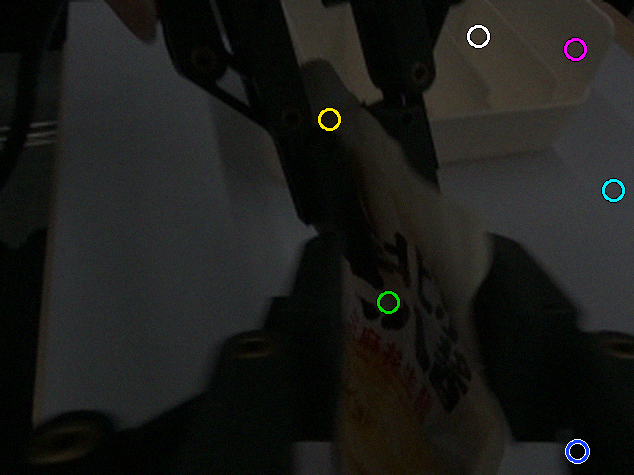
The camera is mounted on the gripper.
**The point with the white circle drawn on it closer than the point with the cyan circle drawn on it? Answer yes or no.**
No.

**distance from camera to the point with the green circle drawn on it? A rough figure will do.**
I'd estimate 4 inches.

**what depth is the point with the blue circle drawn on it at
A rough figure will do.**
Its depth is about 3 inches.

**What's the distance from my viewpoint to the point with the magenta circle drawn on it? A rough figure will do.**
Its depth is about 12 inches.

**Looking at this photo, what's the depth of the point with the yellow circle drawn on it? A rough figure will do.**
That's 5 inches.

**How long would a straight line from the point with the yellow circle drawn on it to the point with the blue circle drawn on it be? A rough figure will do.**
Looks like 3 inches.

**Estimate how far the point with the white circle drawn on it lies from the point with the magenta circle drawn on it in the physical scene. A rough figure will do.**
Just about 3 inches.

